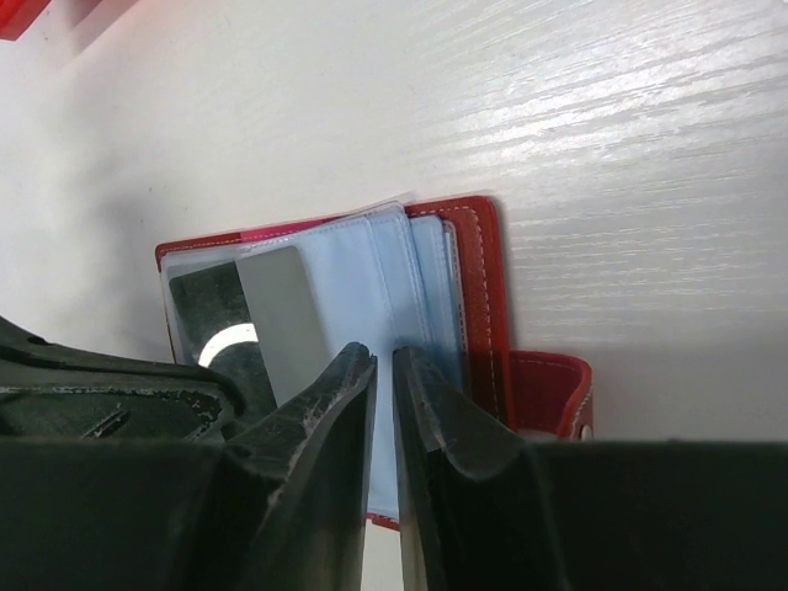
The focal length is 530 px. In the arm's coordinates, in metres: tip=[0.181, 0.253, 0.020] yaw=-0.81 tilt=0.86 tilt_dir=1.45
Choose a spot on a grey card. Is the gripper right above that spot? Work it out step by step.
Grey card: at (272, 271)
Going straight down, the gripper lands at: (392, 354)
Gap right in the image ≈ -0.047 m
Gap up in the image ≈ 0.019 m
Image right, in the arm's axes = (cos(yaw), sin(yaw)) = (cos(-0.81), sin(-0.81)) = (0.689, -0.724)
Image up, in the arm's axes = (-sin(yaw), cos(yaw)) = (0.724, 0.689)
Move = gap right × image right + gap up × image up = -0.047 × (0.689, -0.724) + 0.019 × (0.724, 0.689) = (-0.019, 0.047) m
Goal = tip + move = (0.181, 0.253) + (-0.019, 0.047) = (0.162, 0.300) m
Length of the move = √((-0.019)² + 0.047²) = 0.051 m
Lined up (within 0.02 m)? 0.051 ≥ 0.02, so no
